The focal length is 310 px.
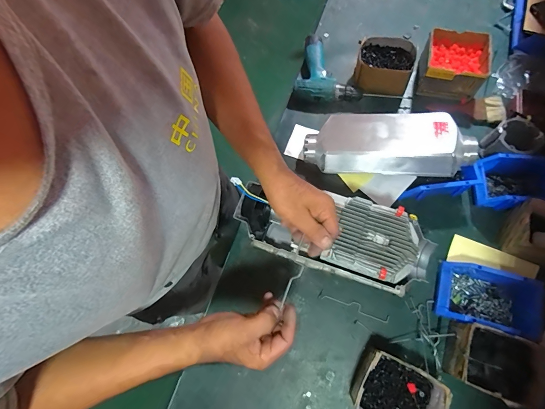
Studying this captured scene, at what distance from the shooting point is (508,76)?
784 mm

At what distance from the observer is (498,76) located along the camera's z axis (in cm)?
79.3

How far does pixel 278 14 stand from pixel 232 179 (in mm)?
1840

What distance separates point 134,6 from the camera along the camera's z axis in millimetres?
225

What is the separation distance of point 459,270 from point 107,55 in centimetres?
71.7

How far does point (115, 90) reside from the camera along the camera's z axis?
0.218 metres

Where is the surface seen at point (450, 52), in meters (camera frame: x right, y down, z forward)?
(0.478, -0.406, 0.776)

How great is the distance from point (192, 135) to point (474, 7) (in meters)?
1.091

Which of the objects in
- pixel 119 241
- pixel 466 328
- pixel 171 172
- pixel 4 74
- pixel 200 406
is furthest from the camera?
pixel 200 406

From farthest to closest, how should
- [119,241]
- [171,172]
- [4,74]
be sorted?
1. [171,172]
2. [119,241]
3. [4,74]

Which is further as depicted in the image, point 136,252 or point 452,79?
point 452,79

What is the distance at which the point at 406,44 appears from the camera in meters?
0.776

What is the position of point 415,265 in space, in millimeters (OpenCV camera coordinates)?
(281, 119, 573)

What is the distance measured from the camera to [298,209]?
1.357ft

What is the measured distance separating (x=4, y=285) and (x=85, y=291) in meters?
0.057

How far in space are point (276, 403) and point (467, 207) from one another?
0.616 m

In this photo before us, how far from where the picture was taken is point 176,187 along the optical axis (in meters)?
0.323

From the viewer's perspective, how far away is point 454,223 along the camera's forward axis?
2.235ft

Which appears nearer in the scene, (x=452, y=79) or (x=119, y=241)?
(x=119, y=241)

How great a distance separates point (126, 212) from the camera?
0.821 feet

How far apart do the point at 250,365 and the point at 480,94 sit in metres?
0.887

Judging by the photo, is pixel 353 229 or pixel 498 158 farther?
pixel 498 158

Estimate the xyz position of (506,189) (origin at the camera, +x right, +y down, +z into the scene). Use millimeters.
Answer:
(572, -37, 694)
